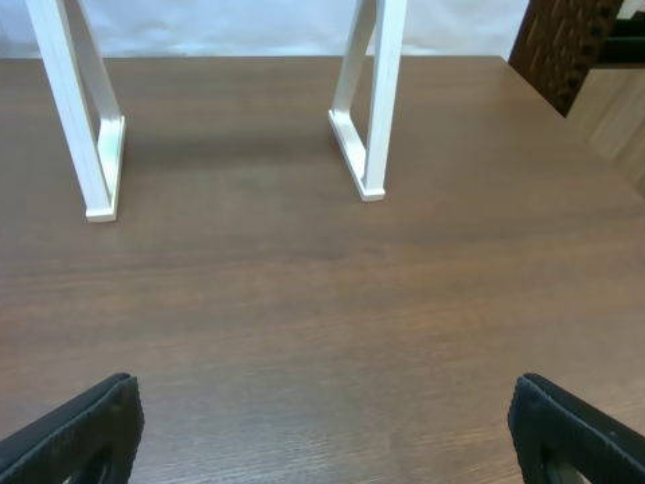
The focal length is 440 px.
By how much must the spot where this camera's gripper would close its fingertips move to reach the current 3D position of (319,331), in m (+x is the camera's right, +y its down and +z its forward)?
(-0.004, 0.046, 0.281)

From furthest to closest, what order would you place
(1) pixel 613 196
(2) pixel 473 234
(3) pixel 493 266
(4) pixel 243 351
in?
(1) pixel 613 196 → (2) pixel 473 234 → (3) pixel 493 266 → (4) pixel 243 351

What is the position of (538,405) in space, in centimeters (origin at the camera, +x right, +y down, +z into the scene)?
(4.3, 3.2, 8.6)

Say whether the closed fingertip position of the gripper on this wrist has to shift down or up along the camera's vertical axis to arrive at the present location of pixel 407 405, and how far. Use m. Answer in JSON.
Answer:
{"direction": "down", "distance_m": 0.097}

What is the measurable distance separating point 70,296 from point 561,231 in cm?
50.6

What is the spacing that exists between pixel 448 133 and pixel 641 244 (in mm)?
268

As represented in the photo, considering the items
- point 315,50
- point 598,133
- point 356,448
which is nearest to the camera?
point 356,448

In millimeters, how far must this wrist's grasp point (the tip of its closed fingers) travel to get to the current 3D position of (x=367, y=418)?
258

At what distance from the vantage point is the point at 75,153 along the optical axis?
1.292 ft

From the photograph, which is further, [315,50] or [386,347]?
[315,50]

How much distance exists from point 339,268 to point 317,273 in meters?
0.023

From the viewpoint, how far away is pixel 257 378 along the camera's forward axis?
346 mm

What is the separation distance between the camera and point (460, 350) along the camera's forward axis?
38.1cm

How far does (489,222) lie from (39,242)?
46.2cm

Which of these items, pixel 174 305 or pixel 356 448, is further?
pixel 174 305

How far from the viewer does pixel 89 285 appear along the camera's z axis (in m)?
0.387

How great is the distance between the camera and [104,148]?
49.0cm

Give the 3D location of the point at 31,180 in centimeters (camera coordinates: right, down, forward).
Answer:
(-30.7, -6.4, 46.3)

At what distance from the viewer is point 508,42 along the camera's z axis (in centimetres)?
79.4

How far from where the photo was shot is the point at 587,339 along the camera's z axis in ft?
1.318

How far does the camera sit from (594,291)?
44.3cm

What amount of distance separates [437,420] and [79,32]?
0.470 metres

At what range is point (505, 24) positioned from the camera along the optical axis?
0.770 metres

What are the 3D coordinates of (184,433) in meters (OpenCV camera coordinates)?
(-0.098, 0.137, 0.313)

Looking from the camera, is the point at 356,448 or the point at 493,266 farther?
the point at 493,266

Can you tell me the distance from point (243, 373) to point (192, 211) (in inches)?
7.48

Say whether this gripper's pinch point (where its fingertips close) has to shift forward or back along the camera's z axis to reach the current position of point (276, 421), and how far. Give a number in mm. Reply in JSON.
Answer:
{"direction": "forward", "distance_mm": 225}
